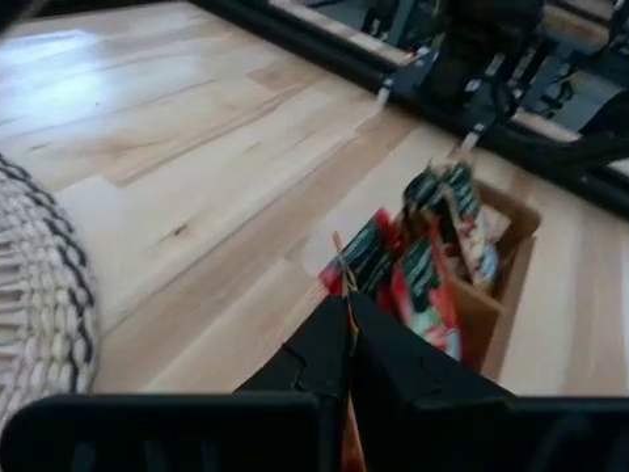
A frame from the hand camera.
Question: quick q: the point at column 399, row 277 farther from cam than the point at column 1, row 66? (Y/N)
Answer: N

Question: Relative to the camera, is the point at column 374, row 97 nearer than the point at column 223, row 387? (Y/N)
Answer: N

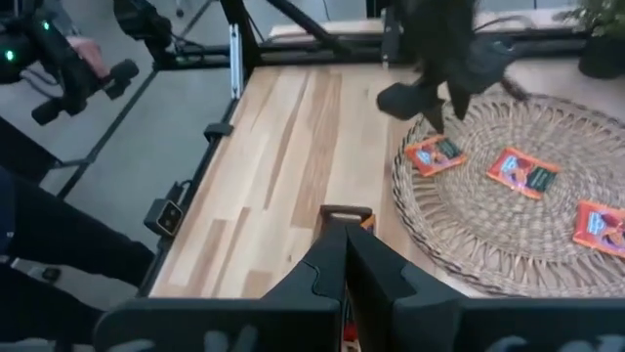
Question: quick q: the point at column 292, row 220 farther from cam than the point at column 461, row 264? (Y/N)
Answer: Y

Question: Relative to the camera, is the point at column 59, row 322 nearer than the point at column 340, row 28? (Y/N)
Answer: N

